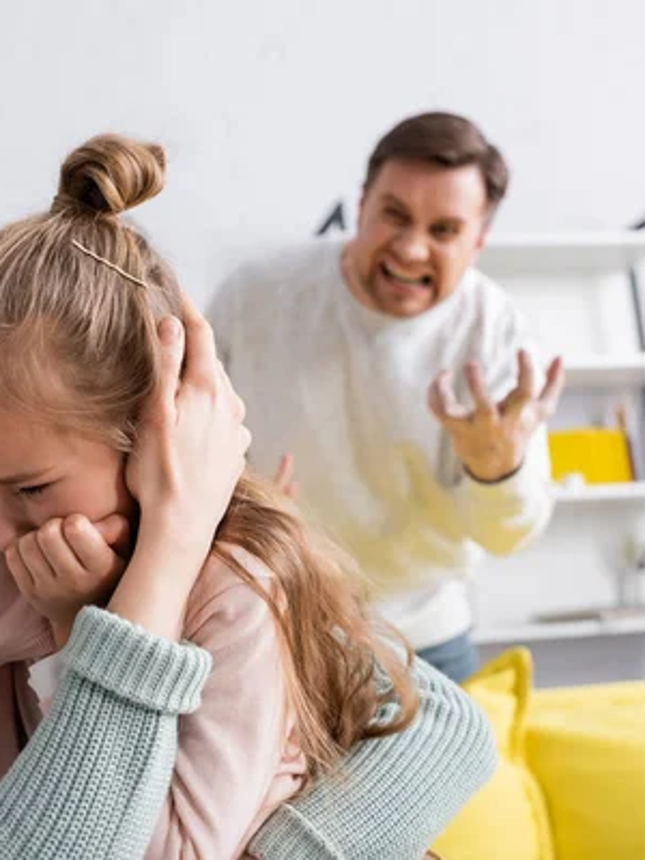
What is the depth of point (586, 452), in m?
3.705
